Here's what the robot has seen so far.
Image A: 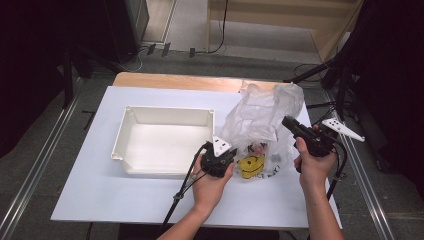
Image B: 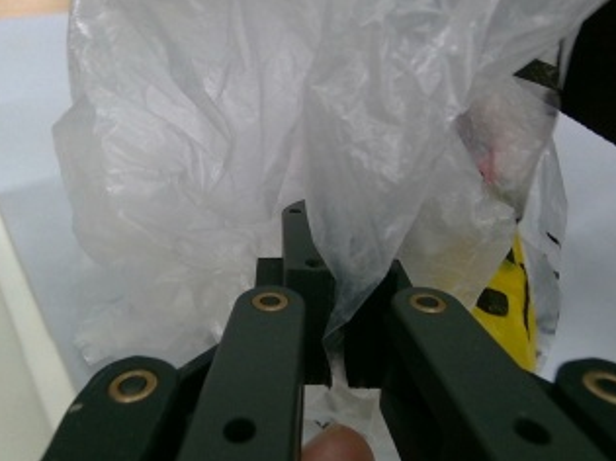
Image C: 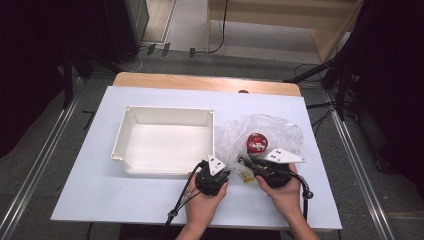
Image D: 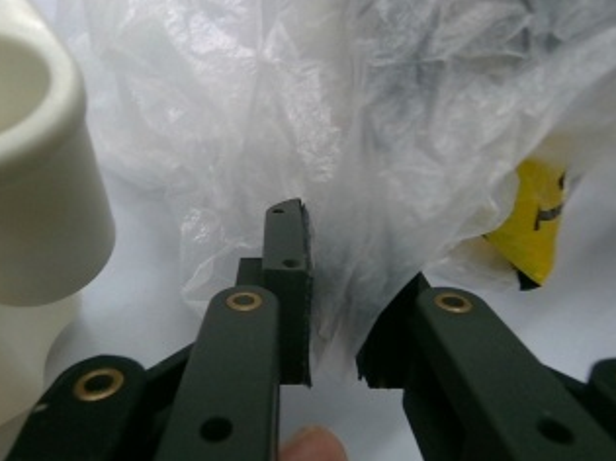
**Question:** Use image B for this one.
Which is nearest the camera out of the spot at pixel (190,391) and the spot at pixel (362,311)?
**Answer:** Pretty sure it's the spot at pixel (190,391).

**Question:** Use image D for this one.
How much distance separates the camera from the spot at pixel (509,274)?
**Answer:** It's 12.0 cm away.

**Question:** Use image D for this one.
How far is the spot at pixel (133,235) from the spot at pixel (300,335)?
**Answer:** My estimate is 6.7 cm.

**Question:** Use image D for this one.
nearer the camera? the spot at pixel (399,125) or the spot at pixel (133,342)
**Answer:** The spot at pixel (399,125) is nearer.

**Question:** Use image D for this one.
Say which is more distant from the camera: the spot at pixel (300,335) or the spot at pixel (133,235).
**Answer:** Farther: the spot at pixel (133,235)

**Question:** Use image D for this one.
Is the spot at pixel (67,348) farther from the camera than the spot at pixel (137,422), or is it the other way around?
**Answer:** That's the spot at pixel (67,348).

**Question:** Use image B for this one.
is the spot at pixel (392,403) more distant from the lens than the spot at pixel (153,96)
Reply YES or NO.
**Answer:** NO

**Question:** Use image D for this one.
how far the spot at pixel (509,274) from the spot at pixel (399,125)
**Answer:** It comes to 6.8 cm.

